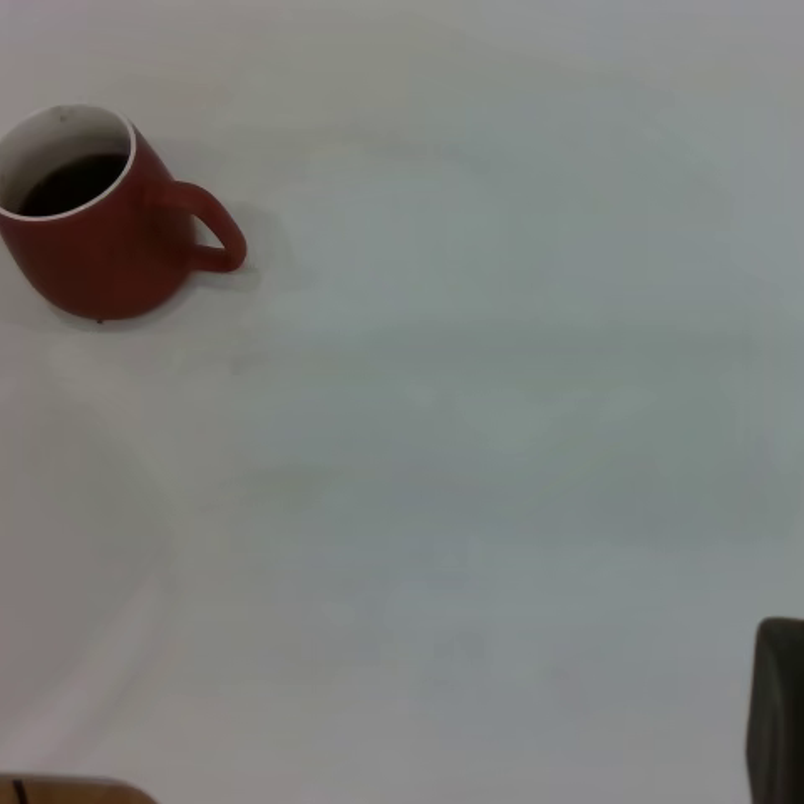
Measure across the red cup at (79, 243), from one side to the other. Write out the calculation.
Real size ≈ 9.5 cm
Edges: (35, 288), (161, 161)
Size in the image = √((161 − 35)² + (288 − 161)²) = 179 px
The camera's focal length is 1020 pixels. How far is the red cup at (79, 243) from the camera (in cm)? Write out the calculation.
Distance from the camera = focal length × real size ÷ size in the image = 1020 × 9.5 ÷ 179 = 54.1 cm
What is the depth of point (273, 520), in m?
0.509
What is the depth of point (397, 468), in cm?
52.1
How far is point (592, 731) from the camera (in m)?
0.454
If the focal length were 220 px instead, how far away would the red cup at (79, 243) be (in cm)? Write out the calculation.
Distance from the camera = focal length × real size ÷ size in the image = 220 × 9.5 ÷ 179 = 11.7 cm
